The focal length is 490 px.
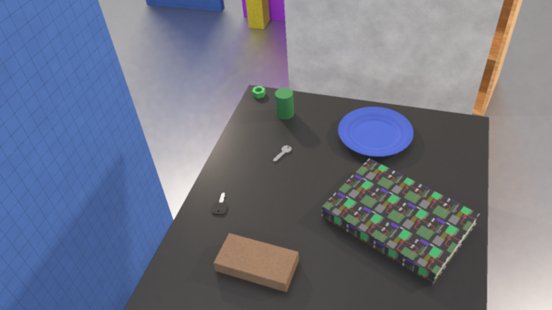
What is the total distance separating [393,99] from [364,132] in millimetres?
503

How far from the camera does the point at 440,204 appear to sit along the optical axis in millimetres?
818

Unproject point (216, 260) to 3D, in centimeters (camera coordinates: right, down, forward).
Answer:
(-9.2, 16.6, 76.9)

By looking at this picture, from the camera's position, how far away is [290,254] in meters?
0.768

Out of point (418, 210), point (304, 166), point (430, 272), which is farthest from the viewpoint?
point (304, 166)

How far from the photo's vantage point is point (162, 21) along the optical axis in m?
2.637

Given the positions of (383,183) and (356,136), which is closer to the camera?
(383,183)

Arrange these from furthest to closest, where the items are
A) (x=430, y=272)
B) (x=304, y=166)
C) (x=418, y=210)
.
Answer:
1. (x=304, y=166)
2. (x=418, y=210)
3. (x=430, y=272)

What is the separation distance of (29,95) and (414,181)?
744mm

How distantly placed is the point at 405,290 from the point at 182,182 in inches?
46.60

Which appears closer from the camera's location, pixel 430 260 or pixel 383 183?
pixel 430 260

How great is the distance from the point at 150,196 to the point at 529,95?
5.082ft

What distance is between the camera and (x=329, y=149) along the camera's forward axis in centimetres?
96.3

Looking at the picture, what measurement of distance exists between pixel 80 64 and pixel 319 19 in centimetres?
62.6

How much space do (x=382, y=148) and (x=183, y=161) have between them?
3.519 ft

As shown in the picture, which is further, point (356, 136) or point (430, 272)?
point (356, 136)

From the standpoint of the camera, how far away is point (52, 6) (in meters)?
0.974

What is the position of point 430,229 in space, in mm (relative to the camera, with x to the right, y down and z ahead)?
(246, 118, 783)

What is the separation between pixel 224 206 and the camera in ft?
2.867

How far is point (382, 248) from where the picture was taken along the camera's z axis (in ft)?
2.561

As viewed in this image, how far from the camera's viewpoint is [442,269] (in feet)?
2.490

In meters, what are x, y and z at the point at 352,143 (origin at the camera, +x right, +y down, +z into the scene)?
(0.148, -0.022, 0.954)

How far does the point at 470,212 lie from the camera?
2.628 feet
